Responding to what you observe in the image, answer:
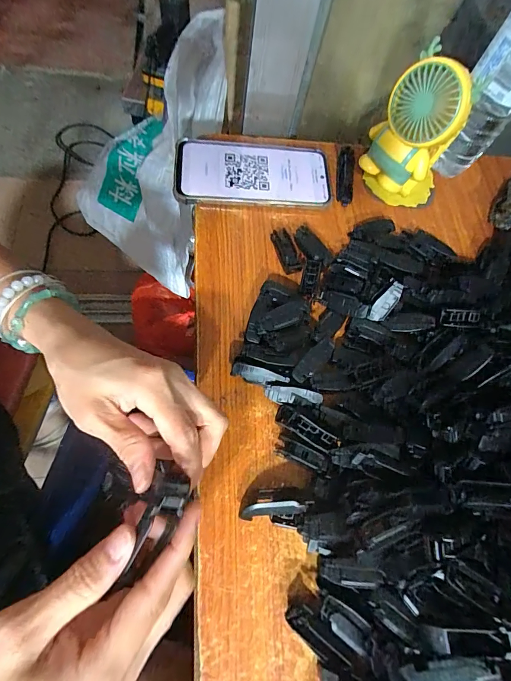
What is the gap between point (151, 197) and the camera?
2.068 feet

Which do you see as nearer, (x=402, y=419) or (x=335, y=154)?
(x=402, y=419)

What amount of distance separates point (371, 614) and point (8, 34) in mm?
1823

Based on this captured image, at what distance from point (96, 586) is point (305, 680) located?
0.179 metres

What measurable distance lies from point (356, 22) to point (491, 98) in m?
0.236

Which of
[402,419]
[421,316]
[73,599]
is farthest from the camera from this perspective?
[421,316]

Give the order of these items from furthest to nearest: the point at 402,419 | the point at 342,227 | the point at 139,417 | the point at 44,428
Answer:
the point at 44,428
the point at 342,227
the point at 402,419
the point at 139,417

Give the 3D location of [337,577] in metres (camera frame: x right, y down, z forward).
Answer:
(0.058, 0.164, 0.265)

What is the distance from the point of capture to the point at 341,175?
15.70 inches

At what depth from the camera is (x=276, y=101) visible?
383 mm

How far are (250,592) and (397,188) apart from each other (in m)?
0.368

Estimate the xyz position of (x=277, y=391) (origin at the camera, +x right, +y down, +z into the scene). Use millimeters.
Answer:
(20, 41, 308)

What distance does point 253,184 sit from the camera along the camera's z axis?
14.88 inches

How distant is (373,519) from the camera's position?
257mm

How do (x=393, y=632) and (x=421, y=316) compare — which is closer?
(x=393, y=632)

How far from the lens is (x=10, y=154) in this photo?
1100 mm

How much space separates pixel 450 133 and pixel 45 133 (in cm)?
125.5

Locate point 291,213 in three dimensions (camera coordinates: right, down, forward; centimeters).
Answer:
(4.0, -13.9, 38.4)

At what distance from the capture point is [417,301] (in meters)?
0.333

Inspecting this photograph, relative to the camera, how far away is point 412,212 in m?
0.407

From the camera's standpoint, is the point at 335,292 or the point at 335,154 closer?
the point at 335,292

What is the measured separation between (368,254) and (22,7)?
5.573 ft

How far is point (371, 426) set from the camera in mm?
296
